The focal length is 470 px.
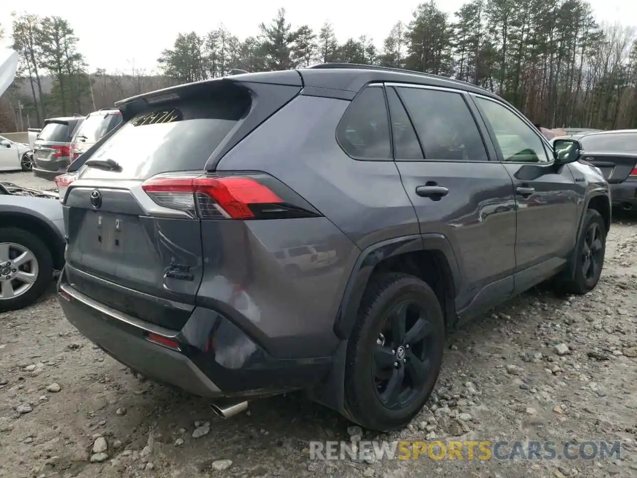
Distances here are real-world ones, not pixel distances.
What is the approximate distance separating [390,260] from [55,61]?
173 feet

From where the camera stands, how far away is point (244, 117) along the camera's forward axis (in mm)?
1921

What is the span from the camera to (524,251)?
10.8ft

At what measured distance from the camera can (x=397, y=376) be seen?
2.38 meters

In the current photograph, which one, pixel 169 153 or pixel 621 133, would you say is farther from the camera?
pixel 621 133

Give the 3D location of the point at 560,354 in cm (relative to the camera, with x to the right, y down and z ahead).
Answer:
(172, 82, 332)

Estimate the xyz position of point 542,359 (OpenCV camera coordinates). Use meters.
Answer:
(1.56, 0.84, 3.26)

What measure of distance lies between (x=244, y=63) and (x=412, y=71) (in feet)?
136

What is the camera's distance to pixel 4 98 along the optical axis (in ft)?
143

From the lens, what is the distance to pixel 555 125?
45.7 m

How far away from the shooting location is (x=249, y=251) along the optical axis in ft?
5.71

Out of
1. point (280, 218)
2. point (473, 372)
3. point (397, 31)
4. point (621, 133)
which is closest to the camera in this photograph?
point (280, 218)

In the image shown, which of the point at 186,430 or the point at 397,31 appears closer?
the point at 186,430

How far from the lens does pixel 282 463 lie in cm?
220

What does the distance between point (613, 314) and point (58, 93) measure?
5301 cm

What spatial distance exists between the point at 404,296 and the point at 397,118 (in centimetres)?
94

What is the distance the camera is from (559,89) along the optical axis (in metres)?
44.8

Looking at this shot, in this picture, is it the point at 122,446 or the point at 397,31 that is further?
the point at 397,31

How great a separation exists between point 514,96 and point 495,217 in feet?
151

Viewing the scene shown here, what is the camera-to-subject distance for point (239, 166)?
5.92 feet

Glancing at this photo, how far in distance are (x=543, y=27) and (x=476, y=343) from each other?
1812 inches

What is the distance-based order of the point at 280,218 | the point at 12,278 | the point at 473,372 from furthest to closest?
the point at 12,278
the point at 473,372
the point at 280,218

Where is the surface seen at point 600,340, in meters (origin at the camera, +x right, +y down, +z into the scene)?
(2.14, 0.77, 3.55)
